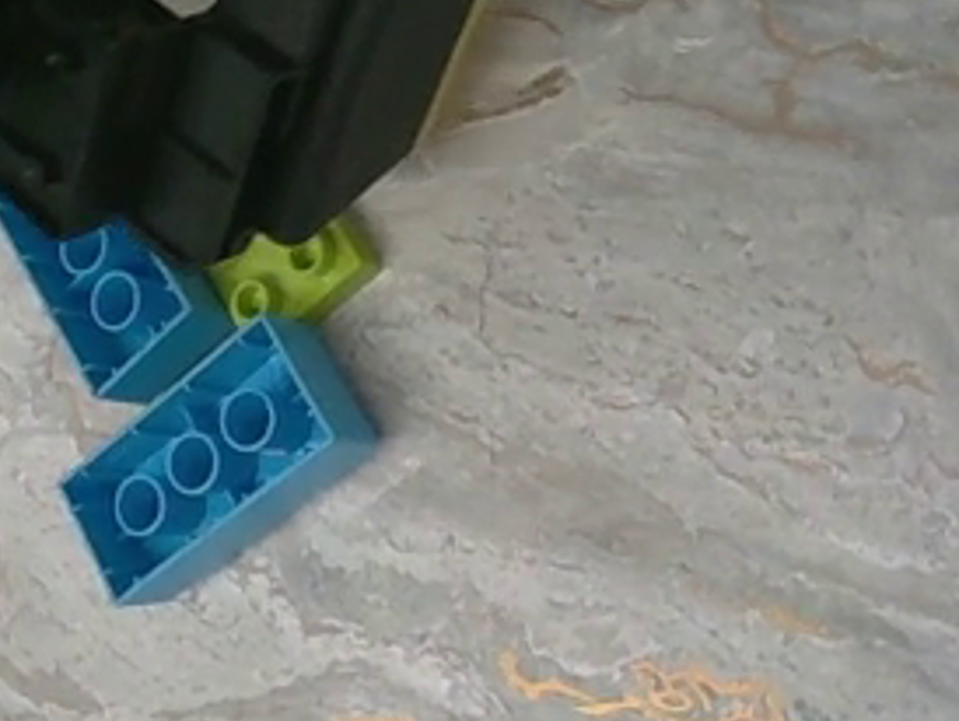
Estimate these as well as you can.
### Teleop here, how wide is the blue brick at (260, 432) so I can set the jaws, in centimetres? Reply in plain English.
The breadth of the blue brick at (260, 432) is about 4 centimetres.

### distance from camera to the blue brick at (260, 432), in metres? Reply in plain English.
From the viewpoint of this photo, the blue brick at (260, 432) is 0.29 metres away.

